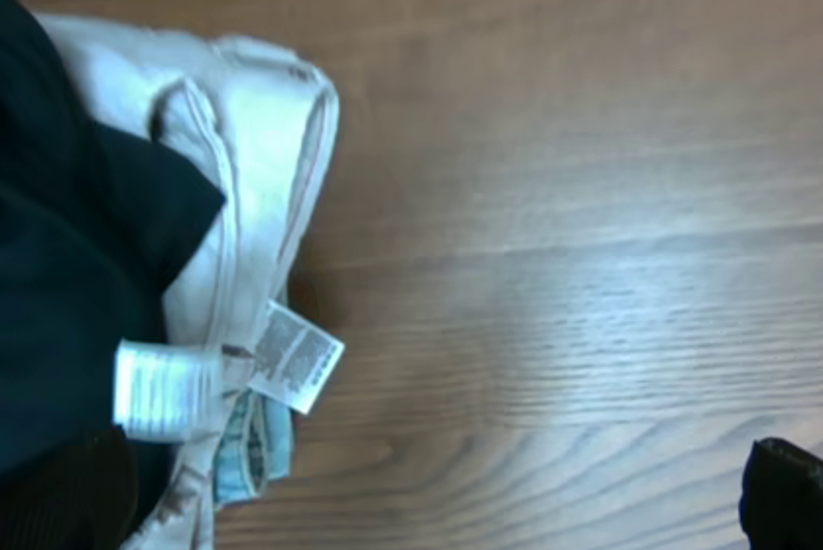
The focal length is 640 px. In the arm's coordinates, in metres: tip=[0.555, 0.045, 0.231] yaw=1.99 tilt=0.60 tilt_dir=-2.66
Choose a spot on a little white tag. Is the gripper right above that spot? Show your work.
Little white tag: at (298, 351)
Going straight down, the gripper lands at: (461, 368)
Error right in the image ≈ -0.073 m
Error up in the image ≈ 0.008 m
Image right, in the arm's axes = (cos(yaw), sin(yaw)) = (cos(1.99), sin(1.99)) = (-0.407, 0.913)
Image up, in the arm's axes = (-sin(yaw), cos(yaw)) = (-0.913, -0.407)
Move = error right * image right + error up * image up = -0.073 * (-0.407, 0.913) + 0.008 * (-0.913, -0.407) = (0.022, -0.070) m
New position = tip + move = (0.555, 0.045) + (0.022, -0.070) = (0.577, -0.025) m
Length of the move = sqrt(0.022^2 + (-0.070)^2) = 0.073 m
Lined up (within 0.02 m)? 0.073 >= 0.02, so no
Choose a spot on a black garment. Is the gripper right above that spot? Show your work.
Black garment: at (10, 223)
Going straight down, the gripper lands at: (461, 368)
Error right in the image ≈ -0.137 m
Error up in the image ≈ 0.050 m
Image right, in the arm's axes = (cos(yaw), sin(yaw)) = (cos(1.99), sin(1.99)) = (-0.407, 0.913)
Image up, in the arm's axes = (-sin(yaw), cos(yaw)) = (-0.913, -0.407)
Move = error right * image right + error up * image up = -0.137 * (-0.407, 0.913) + 0.050 * (-0.913, -0.407) = (0.010, -0.145) m
New position = tip + move = (0.555, 0.045) + (0.010, -0.145) = (0.565, -0.100) m
Length of the move = sqrt(0.010^2 + (-0.145)^2) = 0.145 m
Lined up (within 0.02 m)? 0.145 >= 0.02, so no
